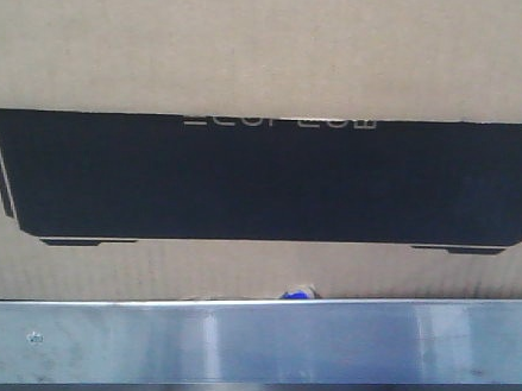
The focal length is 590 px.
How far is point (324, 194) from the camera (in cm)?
27.3
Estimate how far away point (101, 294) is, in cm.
30.3
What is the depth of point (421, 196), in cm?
27.3
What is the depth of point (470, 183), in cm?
27.1
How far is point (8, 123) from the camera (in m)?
0.250
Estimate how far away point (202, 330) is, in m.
0.314
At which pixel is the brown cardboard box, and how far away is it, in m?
(96, 115), 0.250 m
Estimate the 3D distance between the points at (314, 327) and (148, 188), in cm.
11.8
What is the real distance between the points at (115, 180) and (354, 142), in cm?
10.9
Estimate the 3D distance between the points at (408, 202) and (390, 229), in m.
0.017
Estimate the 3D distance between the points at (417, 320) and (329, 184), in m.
0.096
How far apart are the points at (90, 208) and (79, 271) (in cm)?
4.2
